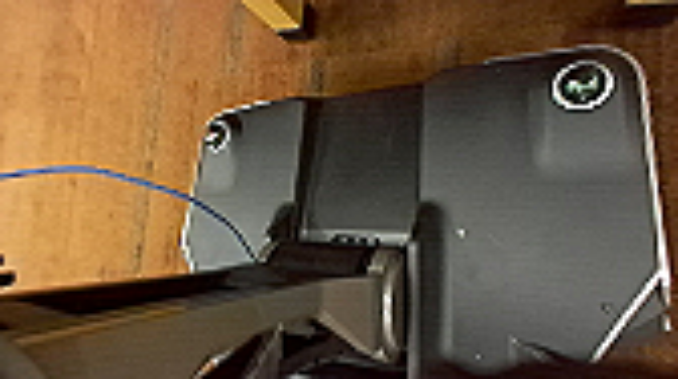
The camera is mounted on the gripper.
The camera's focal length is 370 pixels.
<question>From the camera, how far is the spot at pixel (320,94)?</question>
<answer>881 millimetres</answer>
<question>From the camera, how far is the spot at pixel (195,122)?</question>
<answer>1082 millimetres</answer>
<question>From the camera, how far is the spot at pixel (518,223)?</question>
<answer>395 millimetres</answer>
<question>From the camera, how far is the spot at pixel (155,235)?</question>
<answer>1117 millimetres</answer>
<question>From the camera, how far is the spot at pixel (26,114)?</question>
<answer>1598 millimetres</answer>
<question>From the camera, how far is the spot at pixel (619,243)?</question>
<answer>353 millimetres</answer>
